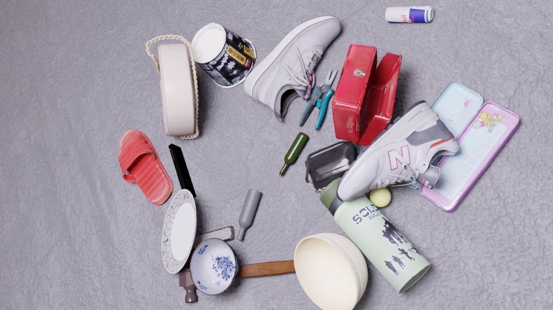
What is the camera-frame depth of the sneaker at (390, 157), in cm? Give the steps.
Opposite edges: (432, 108), (340, 199)
Real size across the view ≈ 22.6 cm
Size in pixels = √((432 - 340)² + (199 - 108)²) = 129 px
Focal length ≈ 470 px
Depth = focal length × real size / size in pixels = 470 × 22.6 / 129 = 82.3 cm
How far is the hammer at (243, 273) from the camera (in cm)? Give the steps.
Opposite edges: (185, 292), (293, 260)
Real size across the view ≈ 23.6 cm
Size in pixels = √((293 - 185)² + (292 - 260)²) = 113 px
Depth = focal length × real size / size in pixels = 470 × 23.6 / 113 = 98.2 cm
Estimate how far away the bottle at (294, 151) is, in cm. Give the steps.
Opposite edges: (305, 133), (280, 176)
Real size across the view ≈ 10.7 cm
Size in pixels = √((305 - 280)² + (176 - 133)²) = 50 px
Depth = focal length × real size / size in pixels = 470 × 10.7 / 50 = 100.6 cm
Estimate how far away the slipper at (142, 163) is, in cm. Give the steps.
Opposite edges: (124, 133), (161, 204)
Real size across the view ≈ 20.5 cm
Size in pixels = √((161 - 124)² + (204 - 133)²) = 80 px
Depth = focal length × real size / size in pixels = 470 × 20.5 / 80 = 120.4 cm
